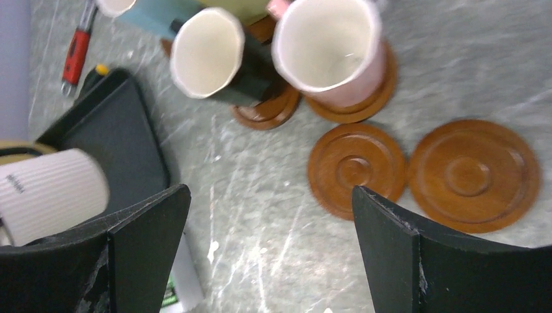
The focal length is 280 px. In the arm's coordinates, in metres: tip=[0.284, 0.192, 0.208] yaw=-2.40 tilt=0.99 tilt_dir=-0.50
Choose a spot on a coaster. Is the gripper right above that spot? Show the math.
Coaster: at (357, 156)
Spot straight below the gripper: (352, 178)
Offset right in the picture ≈ 0.007 m
Offset up in the picture ≈ 0.024 m
Picture right, in the arm's axes = (cos(yaw), sin(yaw)) = (cos(-2.40), sin(-2.40)) = (-0.737, -0.675)
Picture up, in the arm's axes = (-sin(yaw), cos(yaw)) = (0.675, -0.737)
Move = offset right × picture right + offset up × picture up = 0.007 × (-0.737, -0.675) + 0.024 × (0.675, -0.737) = (0.011, -0.022) m
Goal = tip + move = (0.284, 0.192) + (0.011, -0.022) = (0.295, 0.170) m
Distance to move = √(0.011² + (-0.022)²) = 0.025 m
Lined up (within 0.02 m)? 0.025 ≥ 0.02, so no
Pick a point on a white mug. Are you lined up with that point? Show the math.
White mug: at (328, 51)
Spot straight below the gripper: (352, 178)
Offset right in the picture ≈ -0.013 m
Offset up in the picture ≈ 0.132 m
Picture right, in the arm's axes = (cos(yaw), sin(yaw)) = (cos(-2.40), sin(-2.40)) = (-0.737, -0.675)
Picture up, in the arm's axes = (-sin(yaw), cos(yaw)) = (0.675, -0.737)
Move = offset right × picture right + offset up × picture up = -0.013 × (-0.737, -0.675) + 0.132 × (0.675, -0.737) = (0.099, -0.089) m
Goal = tip + move = (0.284, 0.192) + (0.099, -0.089) = (0.383, 0.103) m
Distance to move = √(0.099² + (-0.089)²) = 0.133 m
Lined up (within 0.02 m)? 0.133 ≥ 0.02, so no
